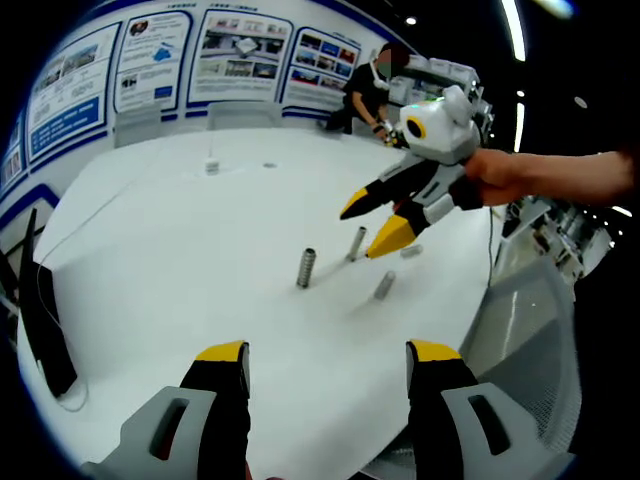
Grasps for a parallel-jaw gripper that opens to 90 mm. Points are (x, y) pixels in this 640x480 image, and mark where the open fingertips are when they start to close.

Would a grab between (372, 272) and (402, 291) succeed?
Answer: Yes

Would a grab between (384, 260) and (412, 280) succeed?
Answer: No

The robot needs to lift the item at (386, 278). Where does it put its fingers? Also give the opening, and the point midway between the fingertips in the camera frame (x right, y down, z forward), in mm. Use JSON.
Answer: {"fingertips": [[373, 279], [396, 292]], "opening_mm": 39, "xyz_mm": [88, 59, 293]}

